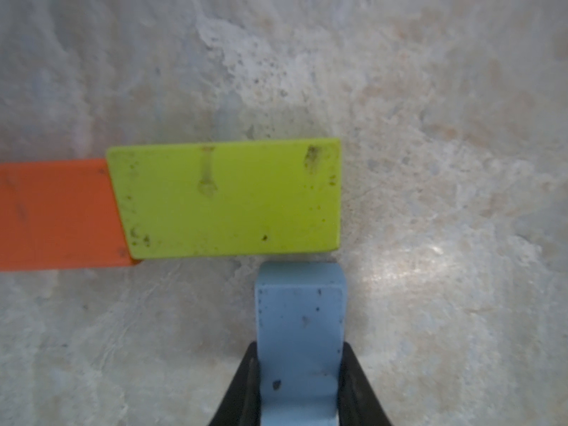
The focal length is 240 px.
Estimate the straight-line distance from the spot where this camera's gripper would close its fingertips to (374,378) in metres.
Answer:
0.036

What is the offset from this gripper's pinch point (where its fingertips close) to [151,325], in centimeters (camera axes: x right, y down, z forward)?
(-5.9, -1.0, 0.4)

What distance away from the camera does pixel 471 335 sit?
0.091 metres

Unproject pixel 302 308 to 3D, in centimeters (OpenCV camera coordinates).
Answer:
(0.6, 2.8, 7.4)

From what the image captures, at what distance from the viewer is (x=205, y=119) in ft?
0.248

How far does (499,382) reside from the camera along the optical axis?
0.314 feet

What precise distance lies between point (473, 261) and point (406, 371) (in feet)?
0.170

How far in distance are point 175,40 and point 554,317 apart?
0.162 metres

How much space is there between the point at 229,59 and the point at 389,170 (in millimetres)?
58

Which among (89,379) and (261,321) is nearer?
(261,321)

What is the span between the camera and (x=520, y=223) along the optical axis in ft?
0.254

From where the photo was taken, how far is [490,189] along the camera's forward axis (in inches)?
2.96

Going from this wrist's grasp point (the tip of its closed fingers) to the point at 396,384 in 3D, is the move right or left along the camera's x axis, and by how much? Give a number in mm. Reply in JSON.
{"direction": "right", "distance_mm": 42}

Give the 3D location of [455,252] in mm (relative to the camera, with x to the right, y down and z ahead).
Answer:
(62, 13, 82)

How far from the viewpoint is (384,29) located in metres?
0.066

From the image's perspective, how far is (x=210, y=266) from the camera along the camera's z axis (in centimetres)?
8.9

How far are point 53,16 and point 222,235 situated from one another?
73 mm

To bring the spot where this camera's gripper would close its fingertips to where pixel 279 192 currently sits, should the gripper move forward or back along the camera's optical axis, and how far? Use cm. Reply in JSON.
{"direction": "back", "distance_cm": 2.9}

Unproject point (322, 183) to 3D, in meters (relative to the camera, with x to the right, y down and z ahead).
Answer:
(0.010, -0.007, 0.063)

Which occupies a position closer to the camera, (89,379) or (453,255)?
(453,255)

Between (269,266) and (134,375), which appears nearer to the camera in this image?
(269,266)

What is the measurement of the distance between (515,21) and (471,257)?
68 mm

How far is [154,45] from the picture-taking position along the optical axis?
0.071 metres

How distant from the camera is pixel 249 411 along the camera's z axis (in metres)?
0.074

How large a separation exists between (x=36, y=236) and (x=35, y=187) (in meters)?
0.014
